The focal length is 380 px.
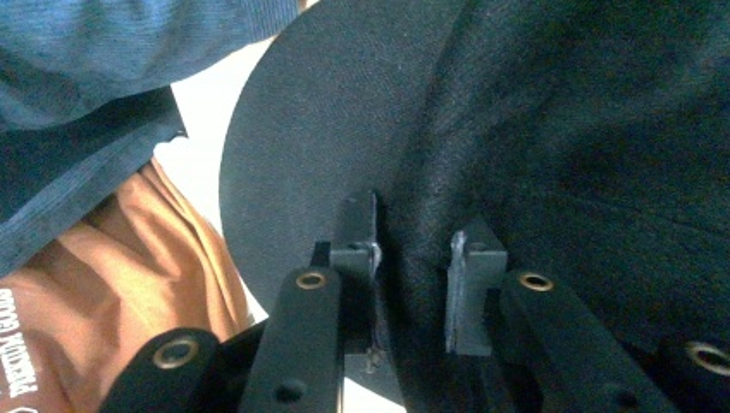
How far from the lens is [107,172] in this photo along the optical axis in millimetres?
364

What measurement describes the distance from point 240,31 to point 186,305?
0.268 meters

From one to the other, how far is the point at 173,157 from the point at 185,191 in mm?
38

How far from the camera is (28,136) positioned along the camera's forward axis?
360 mm

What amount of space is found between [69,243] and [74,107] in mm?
134

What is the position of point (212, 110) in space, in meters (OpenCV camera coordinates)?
(-0.146, -0.092, 0.359)

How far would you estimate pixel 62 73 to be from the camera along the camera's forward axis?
0.278 metres

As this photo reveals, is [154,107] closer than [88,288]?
No

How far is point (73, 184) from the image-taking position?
0.337m

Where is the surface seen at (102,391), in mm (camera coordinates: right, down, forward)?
(-253, 180, 359)

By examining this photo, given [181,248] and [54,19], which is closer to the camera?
[54,19]

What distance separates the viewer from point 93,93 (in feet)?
1.038

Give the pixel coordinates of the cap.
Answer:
[603, 129]

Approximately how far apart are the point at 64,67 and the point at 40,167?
13.0 centimetres

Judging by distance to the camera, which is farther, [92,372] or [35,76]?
[92,372]

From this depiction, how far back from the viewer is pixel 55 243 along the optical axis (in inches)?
14.02

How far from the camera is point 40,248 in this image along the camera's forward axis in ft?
1.040

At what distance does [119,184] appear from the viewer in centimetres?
37.8
